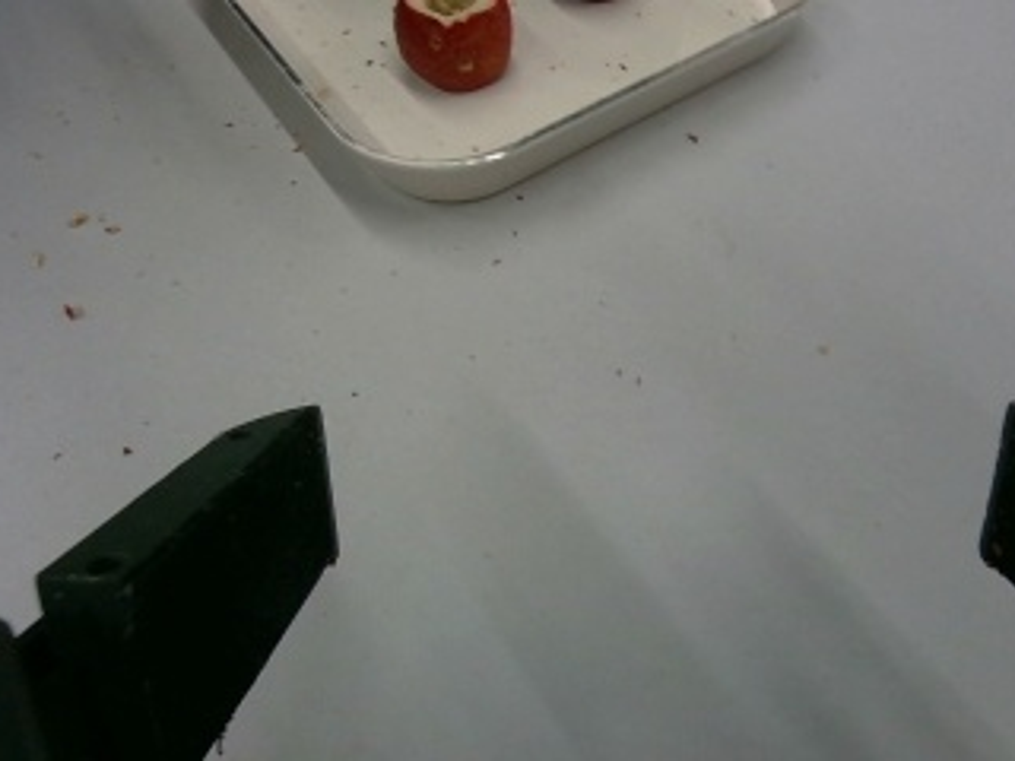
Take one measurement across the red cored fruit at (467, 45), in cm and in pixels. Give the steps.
Actual size ≈ 2.8 cm
Opposite edges: (401, 45), (509, 45)
Apparent size = 509 - 401 = 108 px
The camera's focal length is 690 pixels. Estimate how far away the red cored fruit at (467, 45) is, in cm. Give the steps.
Distance from the camera = focal length * actual size / apparent size = 690 * 2.8 / 108 = 17.9 cm
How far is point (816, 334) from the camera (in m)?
0.16
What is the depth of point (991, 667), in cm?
12.2
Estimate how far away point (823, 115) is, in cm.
19.2
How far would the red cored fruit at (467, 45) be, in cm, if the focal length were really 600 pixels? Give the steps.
Distance from the camera = focal length * actual size / apparent size = 600 * 2.8 / 108 = 15.6 cm
